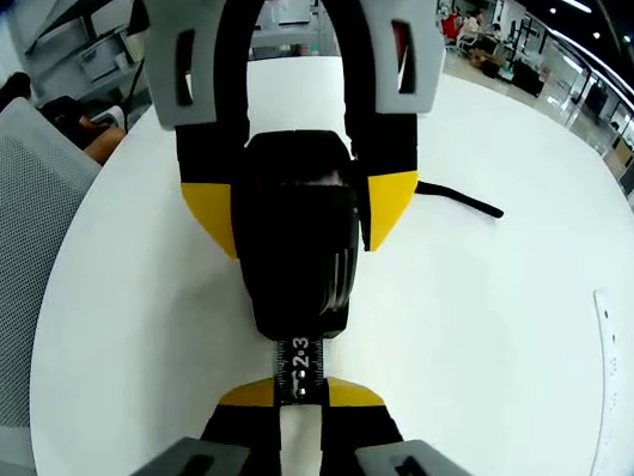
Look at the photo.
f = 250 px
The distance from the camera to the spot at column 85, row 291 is 139 mm.
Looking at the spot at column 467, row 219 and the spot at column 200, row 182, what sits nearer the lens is the spot at column 200, row 182.
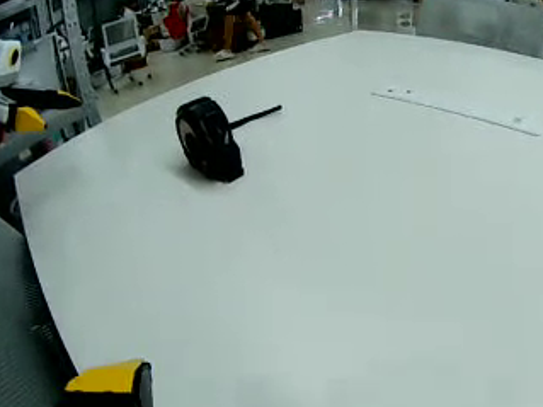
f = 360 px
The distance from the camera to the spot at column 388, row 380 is 203 mm.
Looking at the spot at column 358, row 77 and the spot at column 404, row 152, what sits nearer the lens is the spot at column 404, row 152.
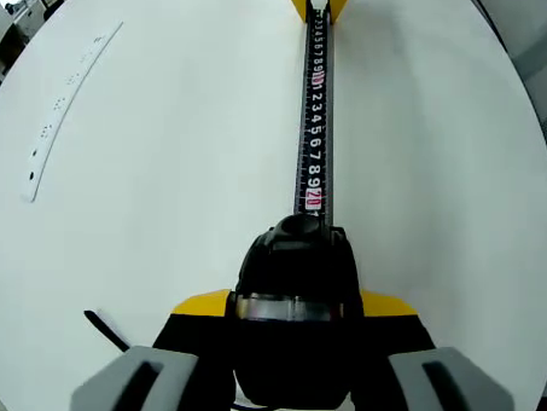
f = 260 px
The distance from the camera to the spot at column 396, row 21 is 214 mm.
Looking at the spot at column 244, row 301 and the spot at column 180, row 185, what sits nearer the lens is the spot at column 244, row 301.
